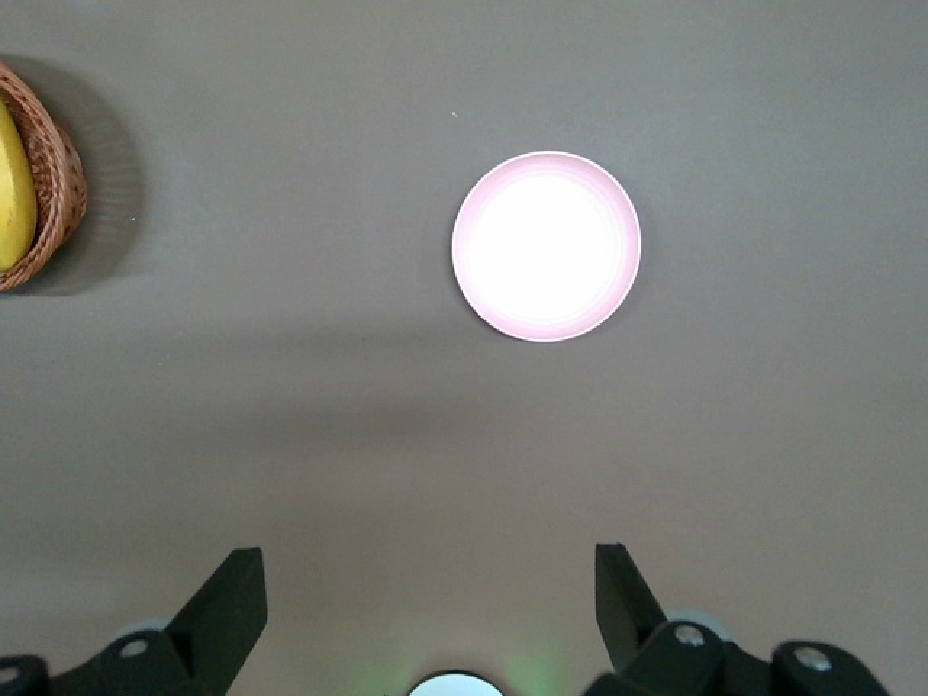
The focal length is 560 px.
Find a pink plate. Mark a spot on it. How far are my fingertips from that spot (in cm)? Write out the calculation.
Where the fingertips would meet: at (430, 554), depth ~ 16.4 cm
Pink plate: at (545, 247), depth ~ 59.9 cm
Ahead = object depth - fingertip depth = 59.9 - 16.4 = 43.5 cm
Right of the fingertips ~ 9.4 cm
Down from the fingertips ~ -17.0 cm
Total distance = sqrt(ahead**2 + right**2 + down**2) = sqrt(43.5**2 + 9.4**2 + (-17.0)**2) = 47.6 cm
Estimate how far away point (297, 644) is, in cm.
71.3
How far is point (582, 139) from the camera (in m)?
0.585
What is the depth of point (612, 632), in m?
0.128
